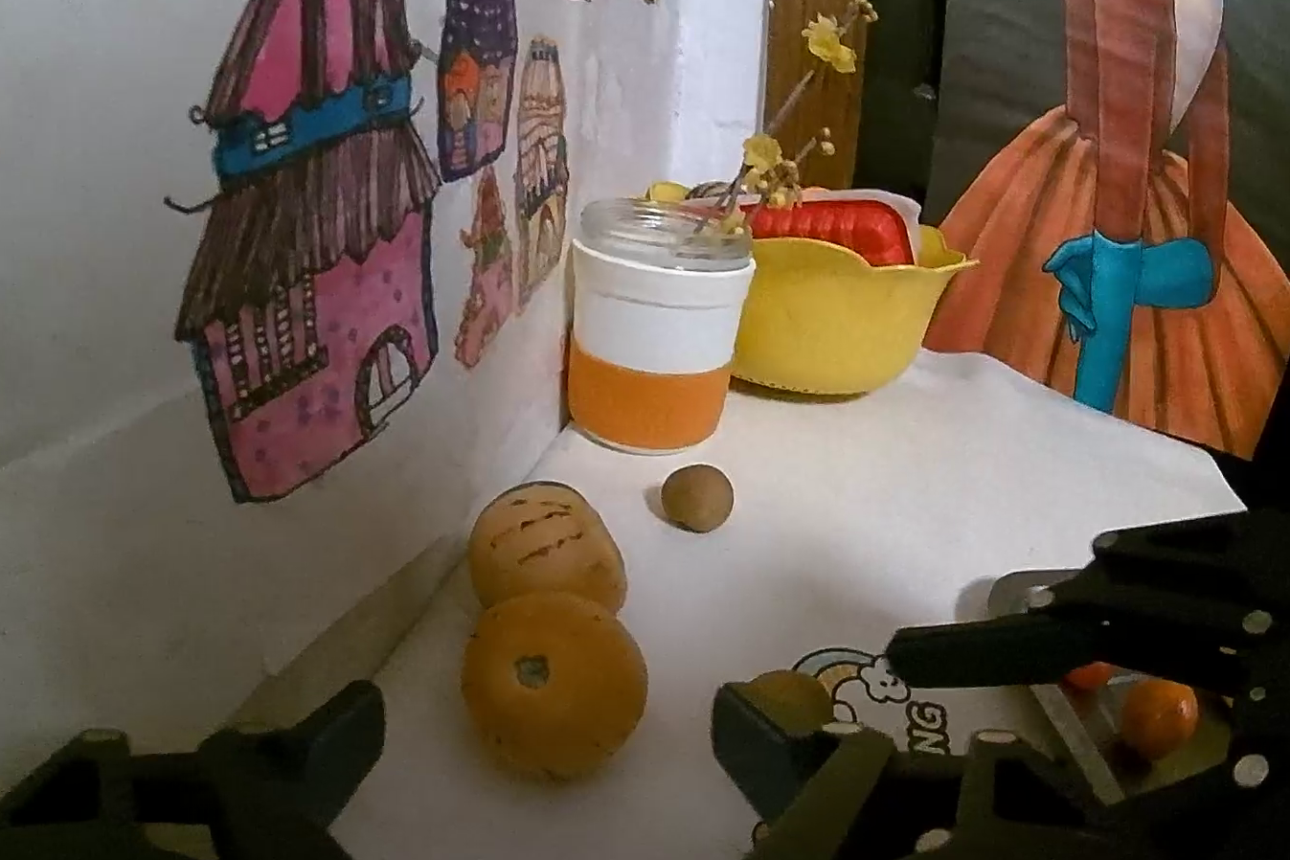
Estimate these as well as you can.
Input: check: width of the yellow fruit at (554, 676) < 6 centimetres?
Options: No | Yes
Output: Yes
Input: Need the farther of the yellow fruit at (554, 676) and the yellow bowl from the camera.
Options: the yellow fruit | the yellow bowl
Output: the yellow bowl
